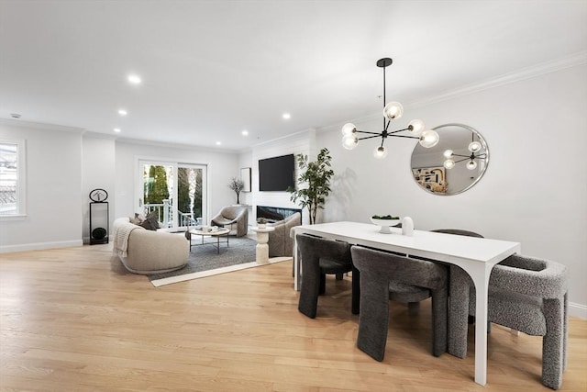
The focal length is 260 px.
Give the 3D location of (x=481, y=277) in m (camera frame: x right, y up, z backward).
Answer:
(1.21, -0.53, -1.69)

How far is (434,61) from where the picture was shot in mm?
2760

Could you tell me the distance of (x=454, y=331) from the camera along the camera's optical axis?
1.98 metres

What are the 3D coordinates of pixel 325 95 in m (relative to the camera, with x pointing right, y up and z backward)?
(0.45, 1.43, -3.75)

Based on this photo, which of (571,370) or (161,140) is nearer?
(571,370)

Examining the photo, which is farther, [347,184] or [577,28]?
[347,184]

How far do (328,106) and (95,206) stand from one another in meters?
5.84

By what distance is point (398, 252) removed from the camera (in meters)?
2.43

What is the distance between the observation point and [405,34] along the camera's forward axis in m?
2.27

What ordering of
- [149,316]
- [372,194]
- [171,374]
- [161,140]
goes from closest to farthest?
[171,374] → [149,316] → [372,194] → [161,140]

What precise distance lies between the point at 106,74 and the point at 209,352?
317cm

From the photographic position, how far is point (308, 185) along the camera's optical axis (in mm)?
5543

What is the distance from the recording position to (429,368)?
6.07 feet

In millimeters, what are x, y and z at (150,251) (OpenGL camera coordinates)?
(-2068, -798, -3807)

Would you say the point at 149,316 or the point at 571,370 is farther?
the point at 149,316

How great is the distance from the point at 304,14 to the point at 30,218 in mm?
6544

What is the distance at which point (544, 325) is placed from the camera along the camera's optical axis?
5.47 feet

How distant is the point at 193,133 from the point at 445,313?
5872mm

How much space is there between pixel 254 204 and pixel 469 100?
564 centimetres

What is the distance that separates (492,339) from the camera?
226 cm

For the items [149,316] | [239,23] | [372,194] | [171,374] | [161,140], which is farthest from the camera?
[161,140]

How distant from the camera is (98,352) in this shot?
2014 millimetres

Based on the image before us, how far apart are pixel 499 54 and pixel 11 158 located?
8.00 metres
